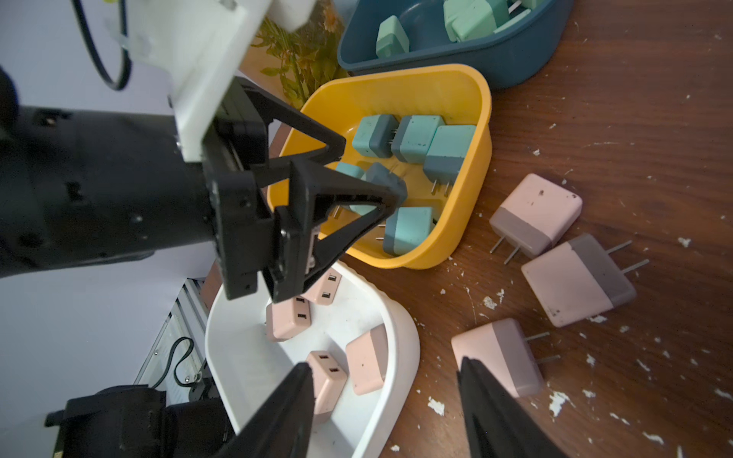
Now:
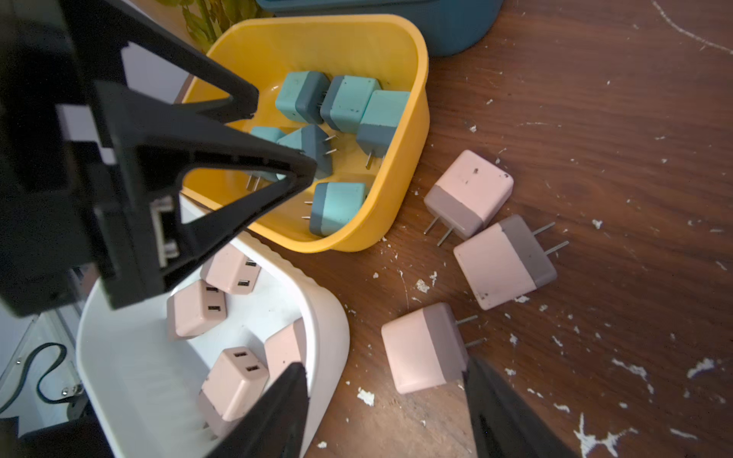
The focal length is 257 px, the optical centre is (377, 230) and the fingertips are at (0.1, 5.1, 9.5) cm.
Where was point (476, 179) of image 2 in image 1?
[542, 200]
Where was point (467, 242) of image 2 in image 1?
[535, 260]
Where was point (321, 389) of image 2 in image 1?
[396, 395]
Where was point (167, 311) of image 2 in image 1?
[266, 317]
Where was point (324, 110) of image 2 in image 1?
[394, 146]
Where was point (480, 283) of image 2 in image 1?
[550, 299]
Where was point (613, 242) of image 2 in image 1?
[706, 261]
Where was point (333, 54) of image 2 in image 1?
[402, 99]
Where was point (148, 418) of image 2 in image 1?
[254, 403]
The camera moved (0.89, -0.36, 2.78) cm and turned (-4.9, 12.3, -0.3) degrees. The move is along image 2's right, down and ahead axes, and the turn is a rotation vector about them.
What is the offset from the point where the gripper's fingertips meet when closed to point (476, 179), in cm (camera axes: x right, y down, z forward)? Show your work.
In image 1: (542, 200)
Lens distortion: small
With the camera's turn undone = (542, 200) rotated by (4.9, -12.3, 0.3) degrees = (474, 182)
Disparity in y = 182 - 179 = 3 px, too small to triangulate
Depth by eye ≈ 17.8 cm
Right of the camera ≈ 6.8 cm
Down from the camera ≈ -3.3 cm
Offset = (right, down, depth) - fingertips = (6.8, -3.3, 17.8) - (0.1, 5.1, 9.5) = (6.7, -8.4, 8.3) cm
Between the fingers? no
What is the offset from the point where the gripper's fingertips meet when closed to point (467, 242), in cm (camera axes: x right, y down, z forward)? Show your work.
In image 1: (535, 260)
Lens distortion: small
With the camera's turn undone = (535, 260) rotated by (4.9, -12.3, 0.3) degrees = (466, 237)
Disparity in y = 237 - 242 = -5 px, too small to triangulate
Depth by eye ≈ 17.1 cm
Right of the camera = (x - centre x) × depth / focal length = (467 - 377) × 17.1 / 257 = 6.0 cm
Down from the camera = (y - centre y) × depth / focal length = (242 - 230) × 17.1 / 257 = 0.8 cm
Offset = (right, down, depth) - fingertips = (6.0, 0.8, 17.1) - (0.1, 5.1, 9.5) = (5.9, -4.3, 7.6) cm
Between the fingers? no
